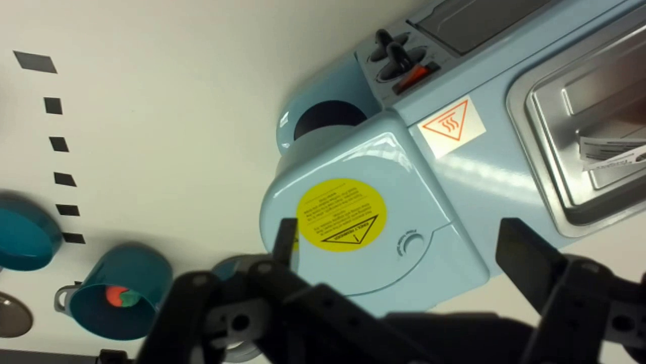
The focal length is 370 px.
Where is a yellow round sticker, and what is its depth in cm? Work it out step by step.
Pixel: (341, 206)
Edge pixels: (297, 215), (386, 215)
Span in pixels = 386 - 297 = 89 px
Physical span ~ 6.4 cm
Distance from the camera = focal length * physical span / span in pixels = 370 * 6.4 / 89 = 26.6 cm
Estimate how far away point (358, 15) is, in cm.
38.2
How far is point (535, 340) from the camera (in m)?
0.077
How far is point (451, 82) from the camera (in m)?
0.223
